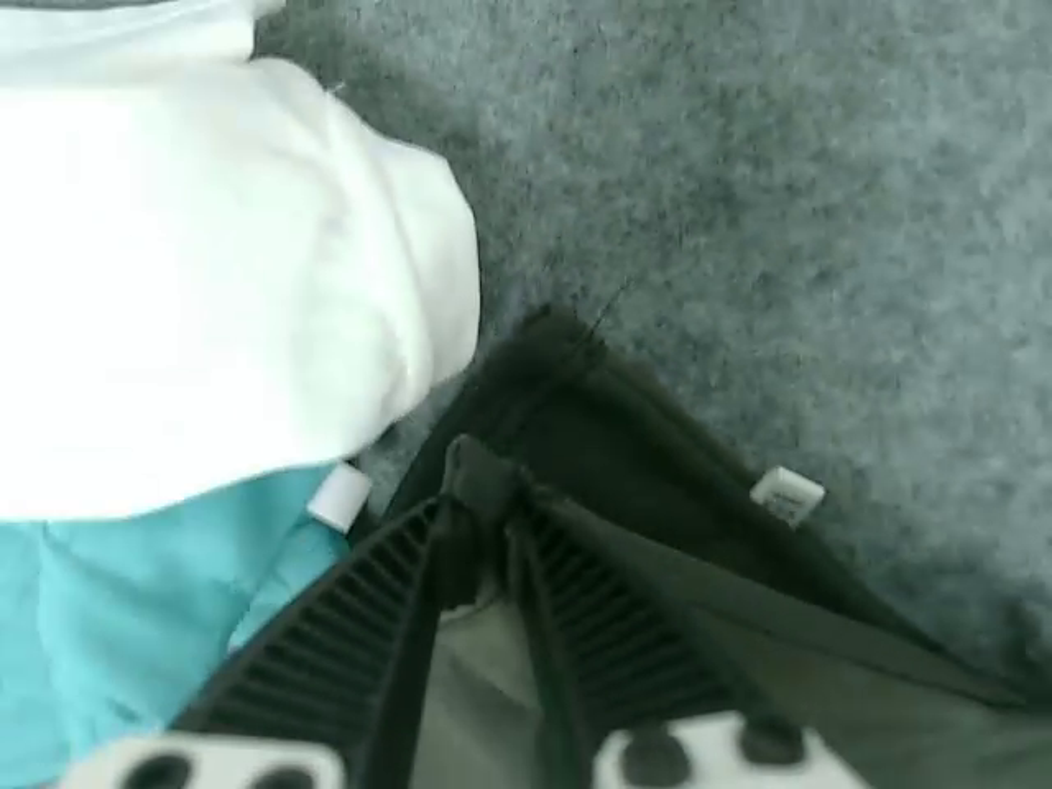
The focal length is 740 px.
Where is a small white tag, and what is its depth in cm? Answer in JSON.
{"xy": [786, 493], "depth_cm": 19.9}
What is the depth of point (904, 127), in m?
0.187
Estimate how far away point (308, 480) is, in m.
0.160
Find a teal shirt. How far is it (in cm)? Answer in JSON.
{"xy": [115, 625], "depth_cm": 14.1}
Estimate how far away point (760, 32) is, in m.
0.184
